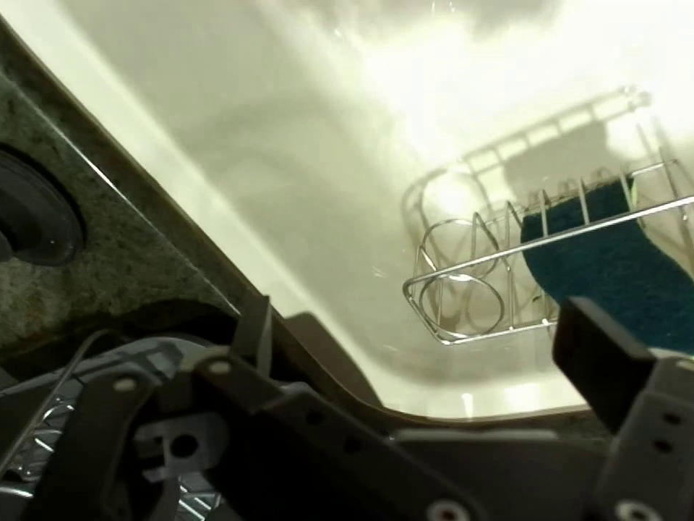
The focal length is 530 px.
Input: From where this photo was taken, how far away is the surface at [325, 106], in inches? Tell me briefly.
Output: The surface at [325, 106] lies at roughly 16.7 inches from the camera.
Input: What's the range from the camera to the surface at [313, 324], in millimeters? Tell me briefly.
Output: From the lens, the surface at [313, 324] is about 354 millimeters away.
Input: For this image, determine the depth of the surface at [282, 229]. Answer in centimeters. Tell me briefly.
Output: The depth of the surface at [282, 229] is 34.7 centimeters.
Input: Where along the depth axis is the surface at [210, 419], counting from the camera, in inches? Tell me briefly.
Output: The surface at [210, 419] lies at roughly 4.3 inches from the camera.
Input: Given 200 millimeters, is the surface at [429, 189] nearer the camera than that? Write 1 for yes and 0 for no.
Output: 0
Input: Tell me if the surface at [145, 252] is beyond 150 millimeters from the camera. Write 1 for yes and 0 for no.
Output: 1
